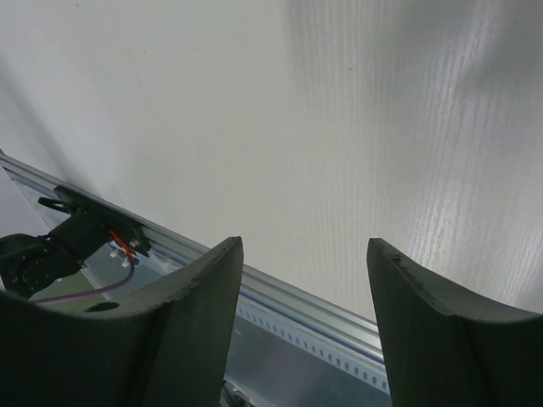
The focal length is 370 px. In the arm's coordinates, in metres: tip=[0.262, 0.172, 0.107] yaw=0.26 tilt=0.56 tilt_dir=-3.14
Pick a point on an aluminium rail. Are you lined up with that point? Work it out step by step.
Aluminium rail: at (282, 303)
Going straight down, the gripper lands at: (401, 115)
Error right in the image ~ -0.105 m
Error up in the image ~ -0.294 m
Image right, in the arm's axes = (cos(yaw), sin(yaw)) = (cos(0.26), sin(0.26)) = (0.966, 0.257)
Image up, in the arm's axes = (-sin(yaw), cos(yaw)) = (-0.257, 0.966)
Move = error right * image right + error up * image up = -0.105 * (0.966, 0.257) + (-0.294) * (-0.257, 0.966) = (-0.026, -0.311) m
New position = tip + move = (0.262, 0.172) + (-0.026, -0.311) = (0.236, -0.139) m
Length of the move = sqrt((-0.026)**2 + (-0.311)**2) = 0.312 m
Lined up (within 0.02 m)? 0.312 >= 0.02, so no
